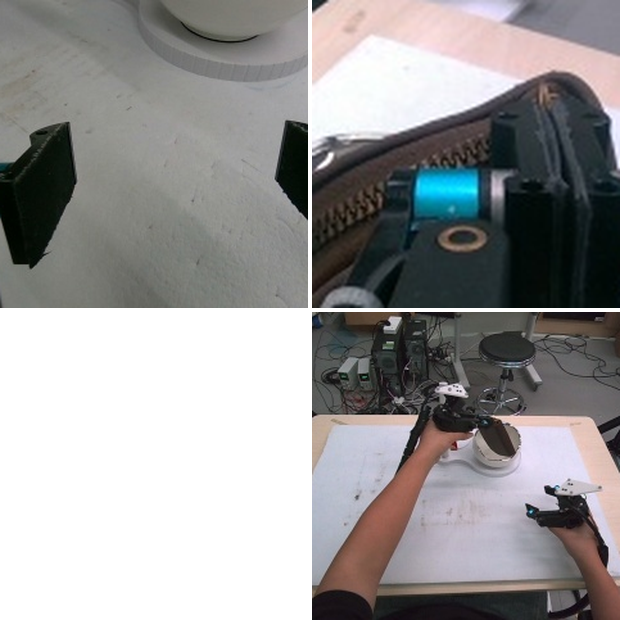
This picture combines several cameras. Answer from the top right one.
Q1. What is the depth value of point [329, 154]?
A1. 21.6 cm

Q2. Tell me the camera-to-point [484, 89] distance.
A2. 45.7 cm

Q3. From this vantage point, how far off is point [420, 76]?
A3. 46.2 cm

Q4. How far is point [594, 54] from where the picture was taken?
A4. 54.5 cm

